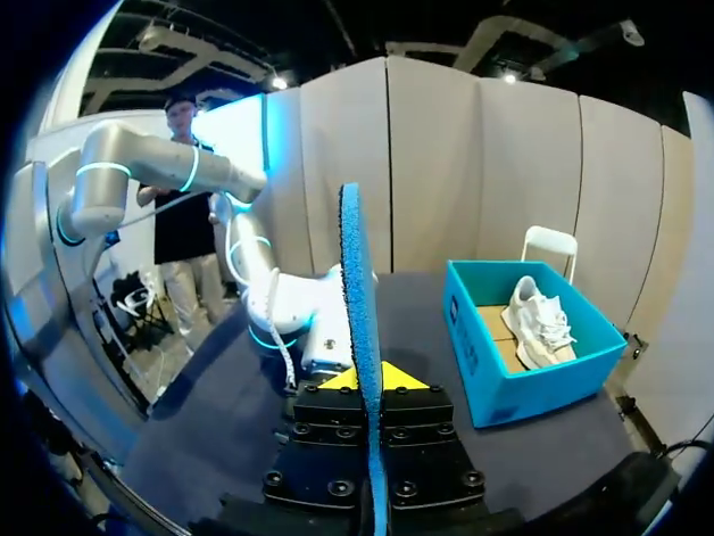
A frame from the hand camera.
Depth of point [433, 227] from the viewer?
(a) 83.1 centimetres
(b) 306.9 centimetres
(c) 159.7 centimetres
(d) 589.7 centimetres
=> (c)
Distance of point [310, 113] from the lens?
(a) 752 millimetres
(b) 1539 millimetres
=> (b)
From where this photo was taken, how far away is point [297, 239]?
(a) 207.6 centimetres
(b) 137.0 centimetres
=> (a)
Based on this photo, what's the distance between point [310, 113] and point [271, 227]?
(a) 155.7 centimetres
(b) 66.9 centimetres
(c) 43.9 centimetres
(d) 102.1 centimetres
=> (d)
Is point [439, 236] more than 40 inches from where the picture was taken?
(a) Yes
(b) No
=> (a)
